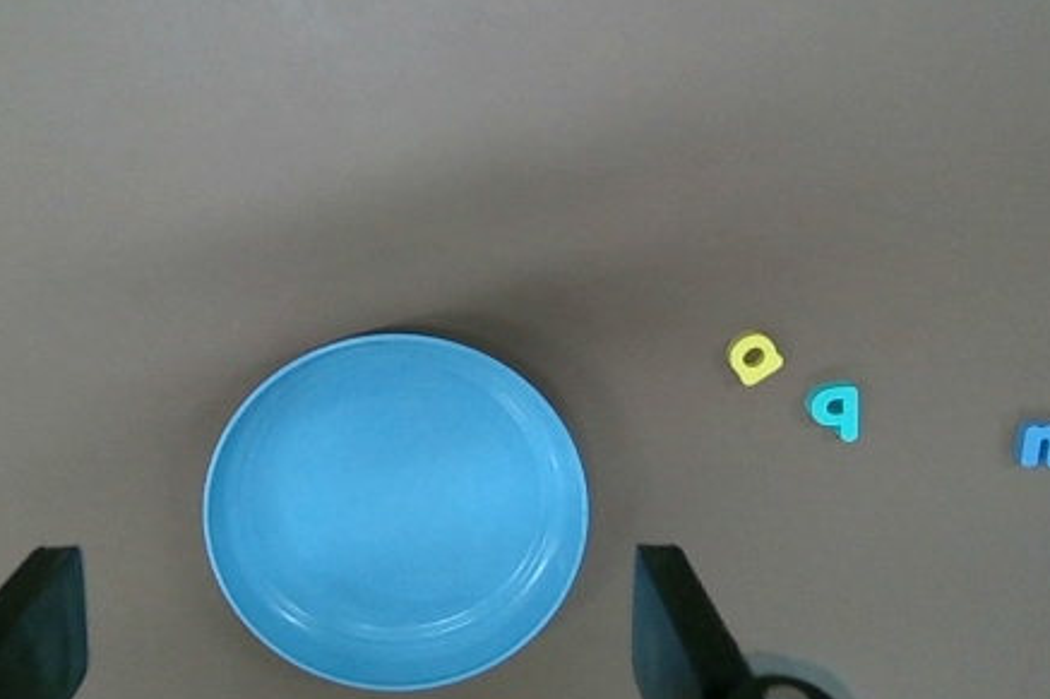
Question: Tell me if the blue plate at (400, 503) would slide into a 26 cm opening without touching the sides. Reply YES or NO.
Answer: YES

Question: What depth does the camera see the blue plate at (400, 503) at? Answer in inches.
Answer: Estimated at 19.5 in.

